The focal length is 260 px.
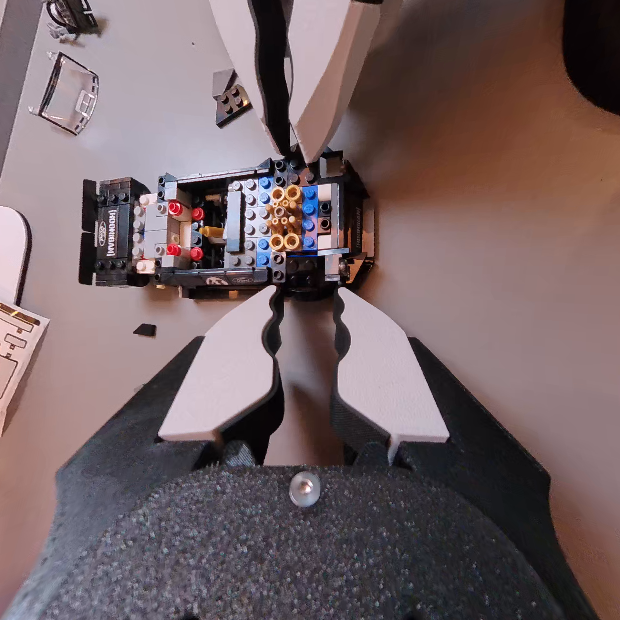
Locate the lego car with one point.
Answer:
(221, 231)

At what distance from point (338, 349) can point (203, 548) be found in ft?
0.242

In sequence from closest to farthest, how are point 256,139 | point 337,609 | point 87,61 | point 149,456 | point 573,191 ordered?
point 337,609, point 149,456, point 573,191, point 256,139, point 87,61

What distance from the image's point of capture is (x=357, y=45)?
3.32 inches

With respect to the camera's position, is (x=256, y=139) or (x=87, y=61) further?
(x=87, y=61)

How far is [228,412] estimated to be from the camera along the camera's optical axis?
0.067m

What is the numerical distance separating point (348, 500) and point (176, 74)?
0.851ft

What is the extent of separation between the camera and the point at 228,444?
5.9 cm

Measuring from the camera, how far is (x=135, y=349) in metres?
0.182

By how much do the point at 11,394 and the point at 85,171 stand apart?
18.1cm

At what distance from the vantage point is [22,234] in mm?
208

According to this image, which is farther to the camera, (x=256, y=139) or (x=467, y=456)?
(x=256, y=139)

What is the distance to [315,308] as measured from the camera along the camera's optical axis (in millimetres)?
152

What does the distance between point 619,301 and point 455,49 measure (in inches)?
5.87

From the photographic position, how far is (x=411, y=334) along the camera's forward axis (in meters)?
0.139

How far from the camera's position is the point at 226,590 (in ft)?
0.124

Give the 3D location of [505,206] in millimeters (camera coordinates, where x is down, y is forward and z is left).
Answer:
(-52, 130, -98)

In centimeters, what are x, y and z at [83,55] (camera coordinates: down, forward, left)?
(-19.9, 20.3, 17.7)

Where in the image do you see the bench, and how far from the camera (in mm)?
[470,302], 132 mm
